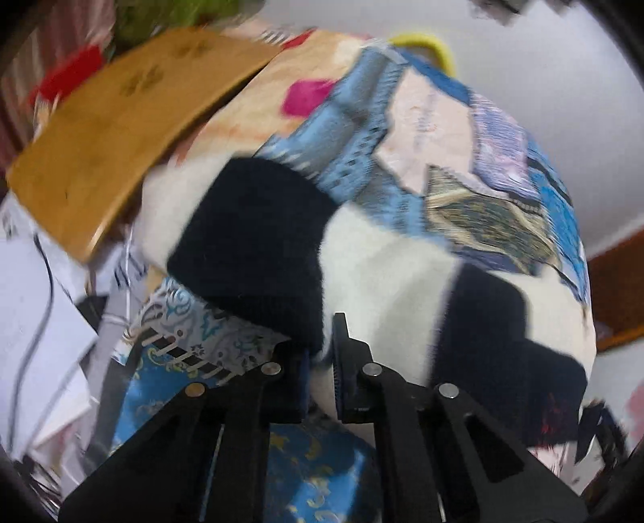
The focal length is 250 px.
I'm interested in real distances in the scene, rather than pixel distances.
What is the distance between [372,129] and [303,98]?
0.094 m

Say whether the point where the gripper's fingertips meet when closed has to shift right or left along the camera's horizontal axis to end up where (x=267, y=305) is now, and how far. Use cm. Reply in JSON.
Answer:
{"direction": "left", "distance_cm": 2.6}

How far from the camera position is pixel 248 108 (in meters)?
0.245

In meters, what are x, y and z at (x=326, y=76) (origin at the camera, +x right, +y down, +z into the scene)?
(0.005, -0.259, 0.280)

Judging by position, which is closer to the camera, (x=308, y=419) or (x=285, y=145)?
(x=308, y=419)

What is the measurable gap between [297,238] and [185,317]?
0.254ft

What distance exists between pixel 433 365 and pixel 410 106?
0.384m

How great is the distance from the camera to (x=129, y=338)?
0.333ft

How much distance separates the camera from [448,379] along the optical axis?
3.93 inches

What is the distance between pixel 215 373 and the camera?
0.406 ft

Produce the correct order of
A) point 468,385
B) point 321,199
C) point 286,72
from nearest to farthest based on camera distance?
1. point 468,385
2. point 321,199
3. point 286,72

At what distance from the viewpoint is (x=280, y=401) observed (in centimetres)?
6.6

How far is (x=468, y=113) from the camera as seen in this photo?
36.5cm

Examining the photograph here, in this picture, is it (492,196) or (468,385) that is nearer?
(468,385)

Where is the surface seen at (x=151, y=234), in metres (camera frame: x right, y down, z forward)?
(-0.109, -0.016, 0.129)

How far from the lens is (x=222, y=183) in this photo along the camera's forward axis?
0.146 metres

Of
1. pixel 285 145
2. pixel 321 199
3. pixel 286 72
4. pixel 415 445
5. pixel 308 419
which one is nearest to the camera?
pixel 415 445

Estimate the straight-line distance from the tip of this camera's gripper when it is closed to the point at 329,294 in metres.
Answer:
0.017

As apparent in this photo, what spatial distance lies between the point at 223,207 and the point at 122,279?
0.493ft

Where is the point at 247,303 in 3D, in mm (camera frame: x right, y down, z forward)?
(-37, 22, 118)

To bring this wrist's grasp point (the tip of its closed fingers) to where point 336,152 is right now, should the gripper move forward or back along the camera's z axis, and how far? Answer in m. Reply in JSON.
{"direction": "forward", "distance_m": 0.118}

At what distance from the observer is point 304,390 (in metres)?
0.072

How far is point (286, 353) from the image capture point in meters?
0.088

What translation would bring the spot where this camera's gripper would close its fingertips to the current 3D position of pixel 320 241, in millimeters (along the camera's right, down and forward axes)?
(-1, -45, 14)

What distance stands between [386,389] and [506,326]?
9.7cm

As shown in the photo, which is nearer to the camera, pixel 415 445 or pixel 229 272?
pixel 415 445

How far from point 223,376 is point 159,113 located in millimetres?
321
